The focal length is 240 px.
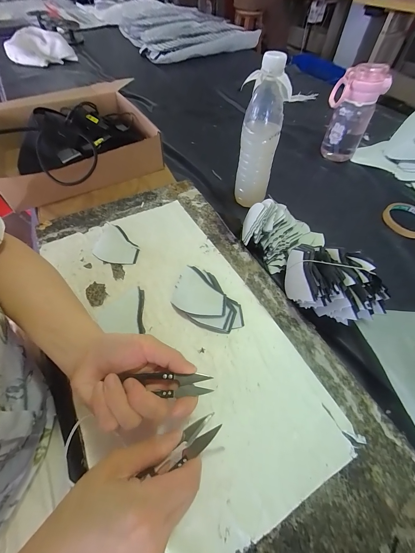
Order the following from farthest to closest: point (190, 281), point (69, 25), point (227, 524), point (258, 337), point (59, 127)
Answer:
point (69, 25)
point (59, 127)
point (190, 281)
point (258, 337)
point (227, 524)

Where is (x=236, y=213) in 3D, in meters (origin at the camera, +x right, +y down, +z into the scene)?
(0.060, -0.129, 0.500)

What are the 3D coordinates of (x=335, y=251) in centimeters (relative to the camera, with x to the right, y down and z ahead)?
(18.4, -3.6, 34.9)

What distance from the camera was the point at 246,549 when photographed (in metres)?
0.213

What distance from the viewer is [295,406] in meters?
0.274

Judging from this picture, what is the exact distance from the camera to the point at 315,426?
0.861ft

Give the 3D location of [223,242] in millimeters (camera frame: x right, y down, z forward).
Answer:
(28, -59, 417)

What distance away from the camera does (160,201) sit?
473mm

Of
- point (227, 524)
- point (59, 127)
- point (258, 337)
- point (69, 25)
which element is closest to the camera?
point (227, 524)

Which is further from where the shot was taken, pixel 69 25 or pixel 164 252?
pixel 69 25

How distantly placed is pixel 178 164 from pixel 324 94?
627 mm

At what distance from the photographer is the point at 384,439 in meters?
0.261

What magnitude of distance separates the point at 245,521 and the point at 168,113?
996mm

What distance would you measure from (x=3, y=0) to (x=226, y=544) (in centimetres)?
270.4

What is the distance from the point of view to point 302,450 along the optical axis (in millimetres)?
249

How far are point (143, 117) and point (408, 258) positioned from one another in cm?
61.4

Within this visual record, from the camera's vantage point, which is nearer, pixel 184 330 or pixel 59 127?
pixel 184 330

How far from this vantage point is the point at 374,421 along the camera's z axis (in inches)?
10.65

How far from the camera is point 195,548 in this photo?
212mm

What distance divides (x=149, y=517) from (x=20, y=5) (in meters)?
2.649

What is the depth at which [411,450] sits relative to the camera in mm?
256

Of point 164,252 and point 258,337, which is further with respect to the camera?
point 164,252

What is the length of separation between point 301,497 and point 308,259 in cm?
25.9
